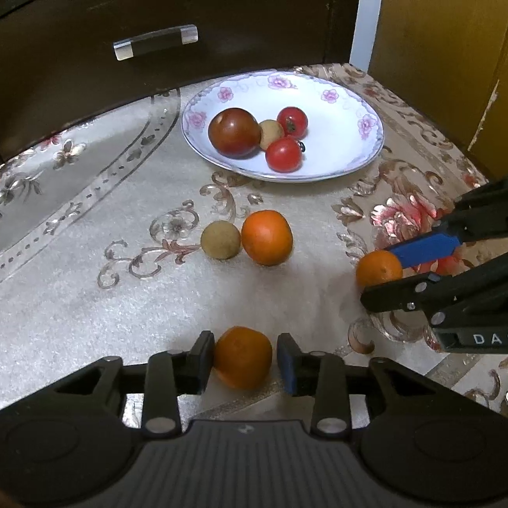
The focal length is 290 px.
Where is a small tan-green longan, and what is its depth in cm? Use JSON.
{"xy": [220, 245], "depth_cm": 18.2}
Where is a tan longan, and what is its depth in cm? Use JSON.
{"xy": [271, 133], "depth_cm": 21.7}
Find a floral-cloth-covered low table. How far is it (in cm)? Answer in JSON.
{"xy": [67, 281], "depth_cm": 18.4}
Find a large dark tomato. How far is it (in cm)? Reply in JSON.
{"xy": [234, 132], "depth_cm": 20.5}
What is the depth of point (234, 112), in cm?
20.5
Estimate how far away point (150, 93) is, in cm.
28.3
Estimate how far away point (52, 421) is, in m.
0.05
